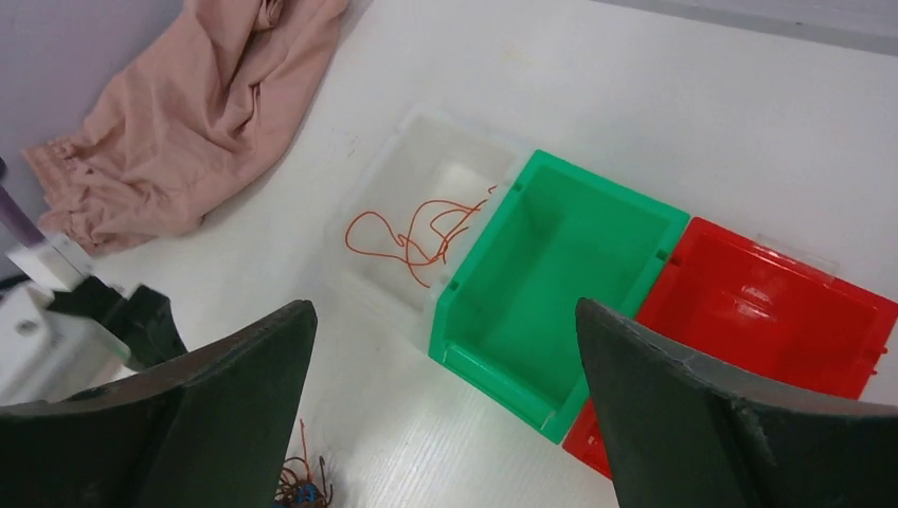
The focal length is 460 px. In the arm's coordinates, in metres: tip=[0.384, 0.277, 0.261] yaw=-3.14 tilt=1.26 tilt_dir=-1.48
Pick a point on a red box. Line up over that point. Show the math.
Red box: pixel (740, 302)
Where the gripper would land: (525, 379)
Offset right in the image: about 0.167 m
Offset up in the image: about 0.054 m
Image right, in the arm's axes = (cos(yaw), sin(yaw)) = (cos(-3.14), sin(-3.14)) = (-1.000, -0.002)
Image up, in the arm's axes = (-sin(yaw), cos(yaw)) = (0.002, -1.000)
Move = offset right * image right + offset up * image up = 0.167 * (-1.000, -0.002) + 0.054 * (0.002, -1.000) = (-0.167, -0.054) m
New position = tip + move = (0.384, 0.277) + (-0.167, -0.054) = (0.217, 0.223) m
Distance to move = sqrt((-0.167)^2 + (-0.054)^2) = 0.176 m
Lined up before the move (within 0.02 m)? 0.176 >= 0.02, so no
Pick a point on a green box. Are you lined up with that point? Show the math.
Green box: pixel (578, 238)
Where the gripper would land: (525, 379)
Offset right in the image: about 0.053 m
Offset up in the image: about 0.118 m
Image right, in the arm's axes = (cos(yaw), sin(yaw)) = (cos(-3.14), sin(-3.14)) = (-1.000, -0.002)
Image up, in the arm's axes = (-sin(yaw), cos(yaw)) = (0.002, -1.000)
Move = offset right * image right + offset up * image up = 0.053 * (-1.000, -0.002) + 0.118 * (0.002, -1.000) = (-0.053, -0.118) m
New position = tip + move = (0.384, 0.277) + (-0.053, -0.118) = (0.331, 0.159) m
Distance to move = sqrt((-0.053)^2 + (-0.118)^2) = 0.129 m
Lined up (within 0.02 m)? 0.129 >= 0.02, so no
